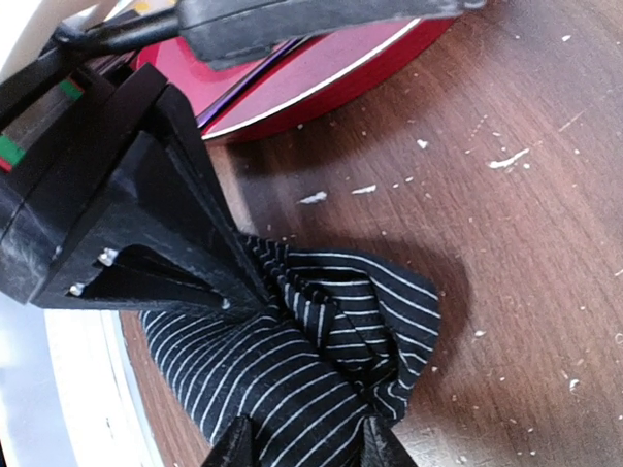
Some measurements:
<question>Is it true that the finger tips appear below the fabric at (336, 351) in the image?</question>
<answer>yes</answer>
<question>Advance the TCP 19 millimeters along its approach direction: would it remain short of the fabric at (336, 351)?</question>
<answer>yes</answer>
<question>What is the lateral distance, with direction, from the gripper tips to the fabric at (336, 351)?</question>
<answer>right 0.010 meters</answer>
